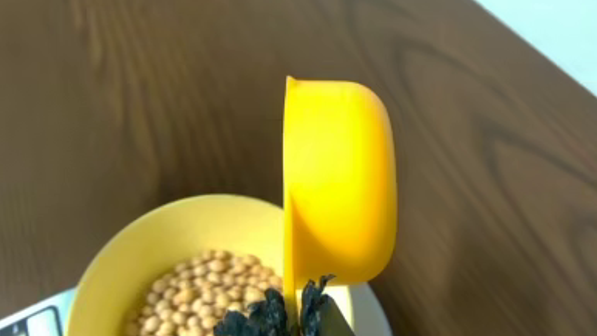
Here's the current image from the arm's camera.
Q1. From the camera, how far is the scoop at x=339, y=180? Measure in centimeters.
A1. Estimated at 11.2 cm.

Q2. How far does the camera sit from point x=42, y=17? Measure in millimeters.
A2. 465 mm, roughly.

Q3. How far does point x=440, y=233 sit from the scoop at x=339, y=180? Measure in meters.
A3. Roughly 0.239 m.

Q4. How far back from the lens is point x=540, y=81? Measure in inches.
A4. About 16.6 in.

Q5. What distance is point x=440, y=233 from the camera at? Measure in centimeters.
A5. Approximately 33.3 cm.

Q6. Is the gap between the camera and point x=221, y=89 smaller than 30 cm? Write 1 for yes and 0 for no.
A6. 0

